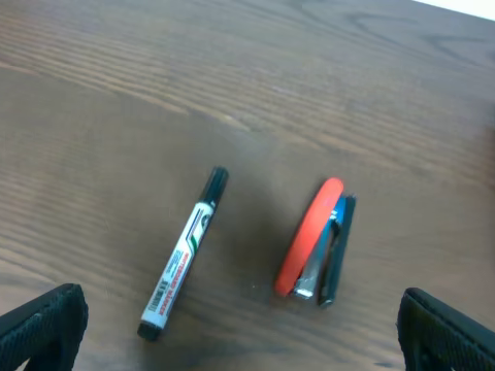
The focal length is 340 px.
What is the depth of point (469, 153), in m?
0.34
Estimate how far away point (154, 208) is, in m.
0.26
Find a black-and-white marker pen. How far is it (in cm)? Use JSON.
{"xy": [161, 302], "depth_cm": 21.3}
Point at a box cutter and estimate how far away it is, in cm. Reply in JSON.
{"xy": [329, 215], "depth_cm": 25.7}
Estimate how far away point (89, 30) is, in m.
0.37
